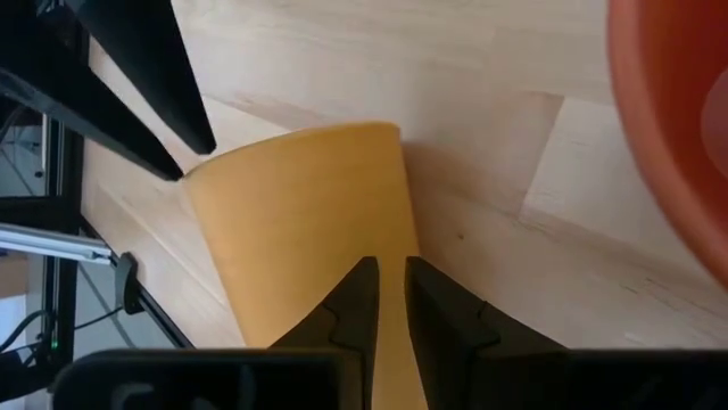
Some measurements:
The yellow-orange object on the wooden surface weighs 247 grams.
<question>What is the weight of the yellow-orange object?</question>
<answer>247 grams</answer>
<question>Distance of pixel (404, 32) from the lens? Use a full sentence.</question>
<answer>The camera's distance to pixel (404, 32) comes out to 164 millimeters.</answer>
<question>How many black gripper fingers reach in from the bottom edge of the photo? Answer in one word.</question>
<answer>Two</answer>
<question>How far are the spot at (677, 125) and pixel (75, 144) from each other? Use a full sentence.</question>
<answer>The real-world distance between the spot at (677, 125) and pixel (75, 144) is approximately 545 millimeters.</answer>
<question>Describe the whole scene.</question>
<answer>A yellow-orange cup-like object is on a light wooden surface, with black gripper fingers at the bottom of the view and another pair of dark pointed fingers at the upper left. Part of a rounded orange-red object shows at the right edge. Beyond the edge of the surface on the left are dark frame bars and some cables.</answer>
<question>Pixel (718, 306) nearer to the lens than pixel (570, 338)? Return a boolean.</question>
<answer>True</answer>
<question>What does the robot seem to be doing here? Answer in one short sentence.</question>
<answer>It seems to be handling a cup on a table with its grippers.</answer>
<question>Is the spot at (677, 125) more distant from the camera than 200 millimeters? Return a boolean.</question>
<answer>False</answer>
